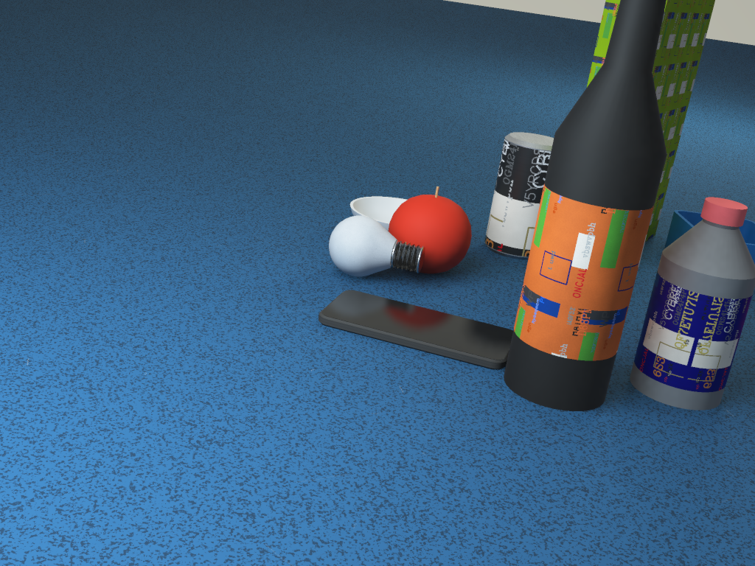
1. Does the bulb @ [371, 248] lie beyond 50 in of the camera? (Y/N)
N
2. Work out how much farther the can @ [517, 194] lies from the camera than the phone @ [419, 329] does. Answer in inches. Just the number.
8.5
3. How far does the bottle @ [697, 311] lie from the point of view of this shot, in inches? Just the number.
27.4
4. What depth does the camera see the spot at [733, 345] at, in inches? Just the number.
28.1
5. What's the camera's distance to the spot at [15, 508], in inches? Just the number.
19.3
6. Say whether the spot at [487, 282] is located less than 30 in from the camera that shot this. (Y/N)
N
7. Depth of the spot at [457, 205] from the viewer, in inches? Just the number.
35.8
